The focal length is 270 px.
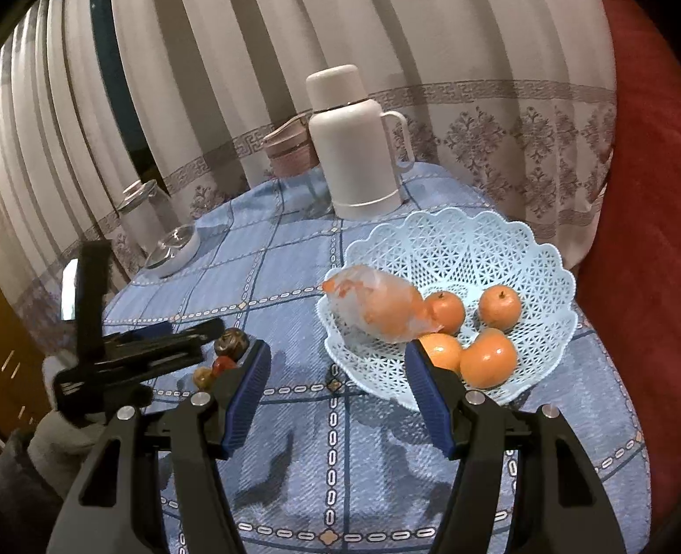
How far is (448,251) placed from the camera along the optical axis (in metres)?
0.279

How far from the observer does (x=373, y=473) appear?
152 millimetres

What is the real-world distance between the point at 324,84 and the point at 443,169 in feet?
1.054

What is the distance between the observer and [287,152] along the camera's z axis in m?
0.398

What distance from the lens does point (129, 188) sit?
0.415 m

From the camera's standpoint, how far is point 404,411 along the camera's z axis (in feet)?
0.602

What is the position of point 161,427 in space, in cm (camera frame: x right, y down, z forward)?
(-5.7, 4.8, 6.3)

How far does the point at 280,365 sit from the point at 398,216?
273 mm

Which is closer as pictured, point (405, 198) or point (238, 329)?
point (238, 329)

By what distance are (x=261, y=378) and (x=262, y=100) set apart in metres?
0.625

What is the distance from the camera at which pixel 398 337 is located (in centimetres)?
20.0

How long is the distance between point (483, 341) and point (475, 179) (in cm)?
51.4

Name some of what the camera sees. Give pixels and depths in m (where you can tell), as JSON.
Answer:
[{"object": "glass jar", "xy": [142, 211]}, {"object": "pink container", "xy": [290, 153], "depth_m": 0.398}, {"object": "white thermos", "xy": [354, 142], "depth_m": 0.357}, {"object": "light blue lattice basket", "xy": [493, 235], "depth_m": 0.248}, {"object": "red cushion", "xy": [647, 253]}]

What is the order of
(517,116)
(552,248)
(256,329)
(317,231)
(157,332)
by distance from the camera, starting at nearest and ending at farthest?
1. (552,248)
2. (157,332)
3. (256,329)
4. (317,231)
5. (517,116)

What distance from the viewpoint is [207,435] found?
0.063 m

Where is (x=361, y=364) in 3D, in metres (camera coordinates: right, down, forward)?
(0.015, 0.065, 0.195)

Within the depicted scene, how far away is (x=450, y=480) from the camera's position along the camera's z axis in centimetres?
13.2

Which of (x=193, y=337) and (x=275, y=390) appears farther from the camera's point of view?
(x=275, y=390)
